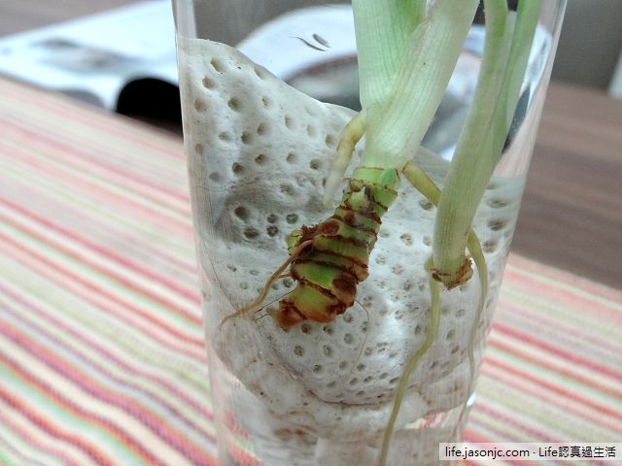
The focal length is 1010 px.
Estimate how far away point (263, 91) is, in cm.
19.3
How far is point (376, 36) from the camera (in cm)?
17.5
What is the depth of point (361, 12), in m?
0.175
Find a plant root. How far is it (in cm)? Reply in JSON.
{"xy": [343, 155], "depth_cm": 18.5}
